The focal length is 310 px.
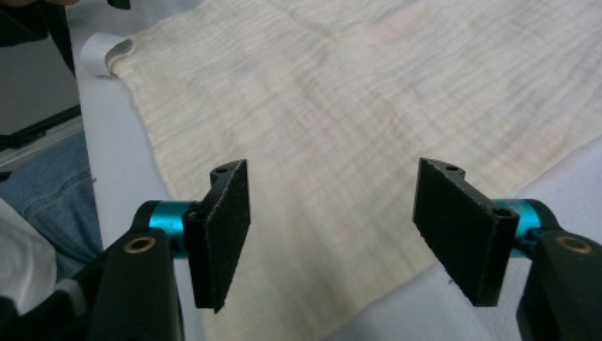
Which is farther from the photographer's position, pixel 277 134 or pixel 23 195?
pixel 23 195

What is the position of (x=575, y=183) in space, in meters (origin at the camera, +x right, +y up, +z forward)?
(0.116, -0.006, 0.130)

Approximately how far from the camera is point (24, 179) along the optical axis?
0.306 metres

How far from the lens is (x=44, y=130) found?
1210 mm

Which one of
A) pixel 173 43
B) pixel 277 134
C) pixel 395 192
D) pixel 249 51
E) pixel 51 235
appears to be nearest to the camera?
pixel 395 192

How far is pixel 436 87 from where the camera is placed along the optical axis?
17.5cm

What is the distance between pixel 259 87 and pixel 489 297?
17.4cm

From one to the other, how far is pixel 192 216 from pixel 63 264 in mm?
281

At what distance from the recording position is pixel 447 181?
85mm

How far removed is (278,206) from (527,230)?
10.2 centimetres

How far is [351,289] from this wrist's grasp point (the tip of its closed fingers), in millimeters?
44

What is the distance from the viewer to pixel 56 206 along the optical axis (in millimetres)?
289

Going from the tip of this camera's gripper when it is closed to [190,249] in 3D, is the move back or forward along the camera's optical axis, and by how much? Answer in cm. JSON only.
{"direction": "back", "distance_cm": 4.3}

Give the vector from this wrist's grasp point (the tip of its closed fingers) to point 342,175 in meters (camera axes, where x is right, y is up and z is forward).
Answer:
(0.012, 0.004, 0.042)

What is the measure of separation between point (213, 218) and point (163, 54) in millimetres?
230

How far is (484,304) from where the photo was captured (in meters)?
0.073

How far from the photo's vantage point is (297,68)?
20.8cm

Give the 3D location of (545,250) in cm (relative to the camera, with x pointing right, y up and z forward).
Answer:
(4.9, -1.6, 6.1)

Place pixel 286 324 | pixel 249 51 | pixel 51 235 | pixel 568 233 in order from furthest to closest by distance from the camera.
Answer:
pixel 51 235
pixel 249 51
pixel 286 324
pixel 568 233

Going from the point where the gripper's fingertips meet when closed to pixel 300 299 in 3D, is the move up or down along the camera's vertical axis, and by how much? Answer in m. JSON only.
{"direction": "down", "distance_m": 0.046}

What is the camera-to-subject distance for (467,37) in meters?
0.194

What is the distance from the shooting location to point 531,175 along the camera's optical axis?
135 mm

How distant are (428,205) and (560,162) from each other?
0.088 metres

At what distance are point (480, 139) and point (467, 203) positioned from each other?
9.1cm

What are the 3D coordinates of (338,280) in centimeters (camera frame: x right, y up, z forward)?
(1.6, -4.5, 12.6)

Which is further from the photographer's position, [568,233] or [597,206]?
[597,206]

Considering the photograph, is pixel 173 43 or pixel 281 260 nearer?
pixel 281 260
